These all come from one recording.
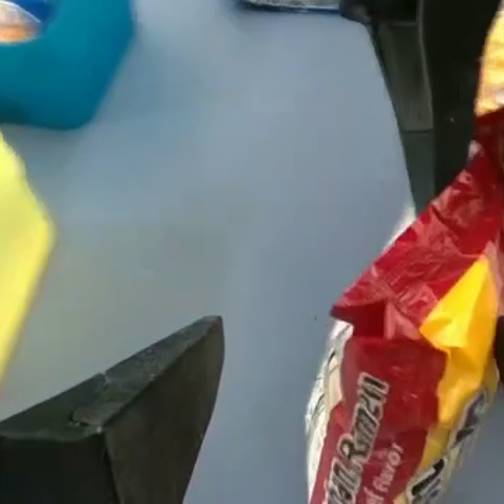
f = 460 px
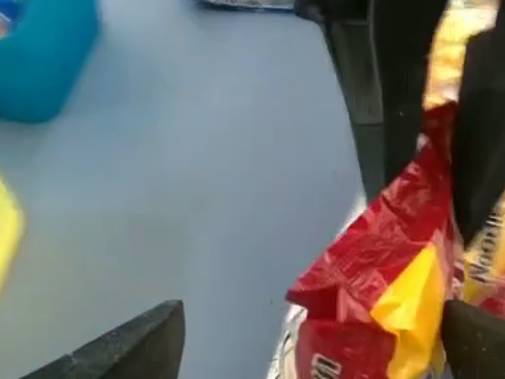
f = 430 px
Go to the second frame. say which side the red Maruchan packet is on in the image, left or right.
right
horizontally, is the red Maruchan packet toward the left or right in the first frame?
right
